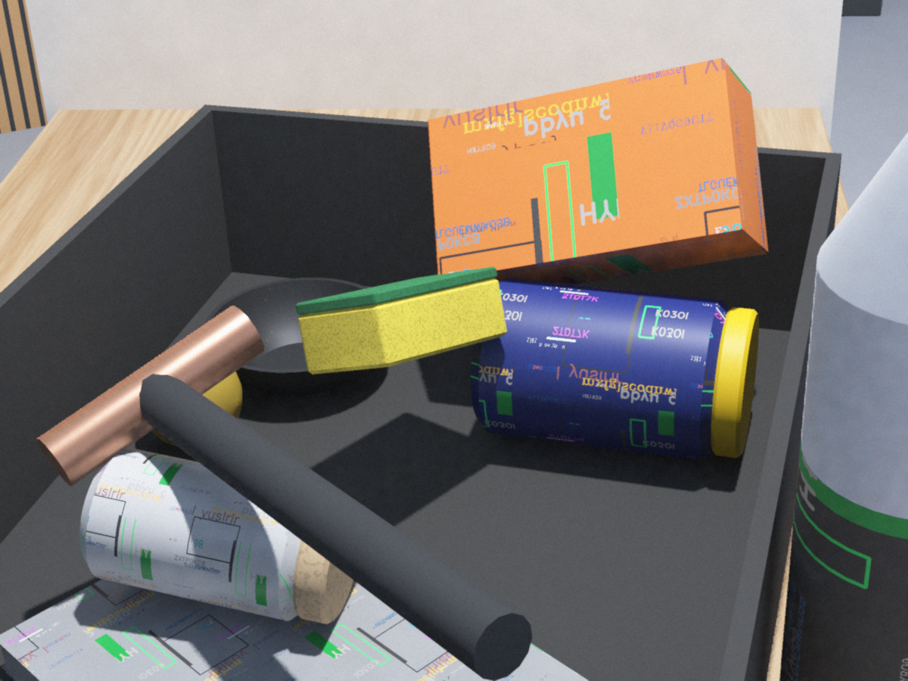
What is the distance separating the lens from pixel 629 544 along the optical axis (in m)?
0.789

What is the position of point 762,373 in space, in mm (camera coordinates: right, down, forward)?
(182, 19, 923)

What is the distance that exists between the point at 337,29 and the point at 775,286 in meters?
0.487

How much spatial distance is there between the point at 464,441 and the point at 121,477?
0.748 feet

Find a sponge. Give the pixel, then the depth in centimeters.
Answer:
(401, 321), 75.8 centimeters

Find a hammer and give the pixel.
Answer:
(287,492)

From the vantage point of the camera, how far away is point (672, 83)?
825 millimetres

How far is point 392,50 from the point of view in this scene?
50.36 inches

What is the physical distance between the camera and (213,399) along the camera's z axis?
848 millimetres

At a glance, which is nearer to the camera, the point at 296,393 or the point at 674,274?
the point at 296,393

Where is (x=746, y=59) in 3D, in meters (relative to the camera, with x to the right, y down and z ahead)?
(0.235, -0.225, 1.257)

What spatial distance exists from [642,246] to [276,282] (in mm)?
257

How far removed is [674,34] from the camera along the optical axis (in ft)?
4.106

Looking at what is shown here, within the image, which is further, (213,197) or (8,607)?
(213,197)

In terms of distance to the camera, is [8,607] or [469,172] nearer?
[8,607]

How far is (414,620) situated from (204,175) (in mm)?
516

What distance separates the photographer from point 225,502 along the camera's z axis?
696 millimetres

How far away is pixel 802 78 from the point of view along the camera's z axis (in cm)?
126.1

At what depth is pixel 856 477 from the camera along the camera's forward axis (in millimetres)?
556
